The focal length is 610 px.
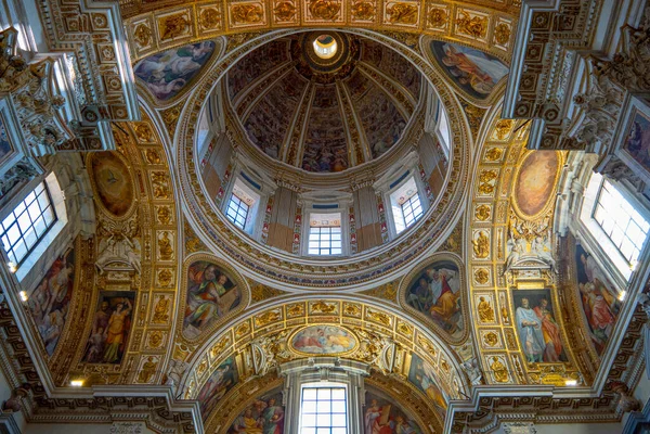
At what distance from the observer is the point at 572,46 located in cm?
1027

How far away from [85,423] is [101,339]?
2.64 metres

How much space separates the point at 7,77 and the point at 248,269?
10.3 meters

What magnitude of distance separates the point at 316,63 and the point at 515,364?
1584cm

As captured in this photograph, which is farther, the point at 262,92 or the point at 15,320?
the point at 262,92

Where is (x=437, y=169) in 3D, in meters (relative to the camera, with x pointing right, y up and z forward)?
(3.68, 1.55, 19.91)

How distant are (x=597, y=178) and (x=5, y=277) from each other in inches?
565

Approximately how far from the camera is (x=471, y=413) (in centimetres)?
1520

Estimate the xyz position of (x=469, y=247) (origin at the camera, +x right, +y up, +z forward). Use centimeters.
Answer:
(419, -89, 1759)

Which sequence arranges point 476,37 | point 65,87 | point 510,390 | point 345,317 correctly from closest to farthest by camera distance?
point 65,87 < point 476,37 < point 510,390 < point 345,317

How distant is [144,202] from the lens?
1731cm

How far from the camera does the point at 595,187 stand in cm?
1589

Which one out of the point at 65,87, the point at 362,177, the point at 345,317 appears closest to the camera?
the point at 65,87

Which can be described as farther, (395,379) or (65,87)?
(395,379)

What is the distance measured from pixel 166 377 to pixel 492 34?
37.7ft

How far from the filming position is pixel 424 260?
59.5 feet

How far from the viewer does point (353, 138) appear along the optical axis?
25391 millimetres

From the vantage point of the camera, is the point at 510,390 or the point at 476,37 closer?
the point at 476,37

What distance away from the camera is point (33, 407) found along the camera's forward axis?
14.7 metres

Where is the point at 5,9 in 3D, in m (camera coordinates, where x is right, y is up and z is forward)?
(-4.71, 3.06, 8.95)

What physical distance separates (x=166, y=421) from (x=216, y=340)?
2879 mm

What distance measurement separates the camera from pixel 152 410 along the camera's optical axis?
14867 mm

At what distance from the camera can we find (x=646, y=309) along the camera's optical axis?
39.4ft
